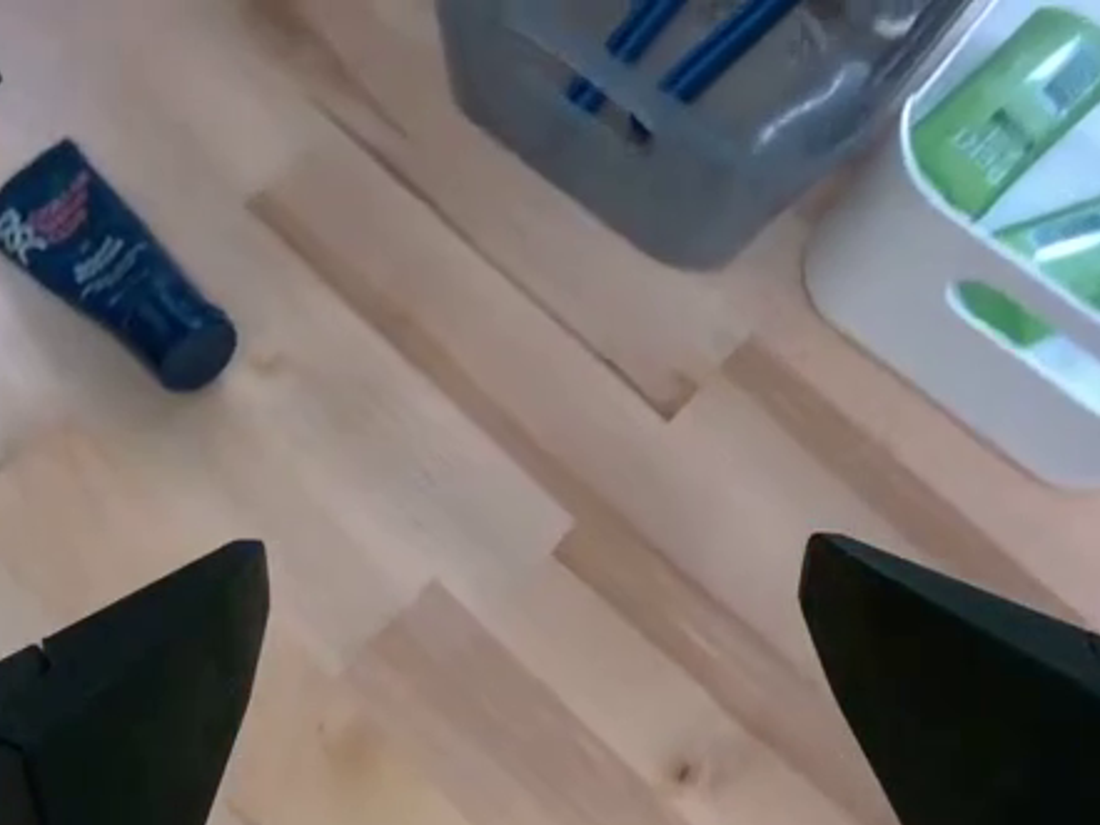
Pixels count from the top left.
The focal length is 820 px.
**Question:** What width must the gripper clear to close on the dark tube?
A. 2.1 cm
B. 3.4 cm
C. 0.8 cm
D. 1.3 cm
**Answer:** B

**Question:** Determine the length of the dark tube.
A. 5.1 cm
B. 1.7 cm
C. 3.0 cm
D. 8.8 cm
**Answer:** D

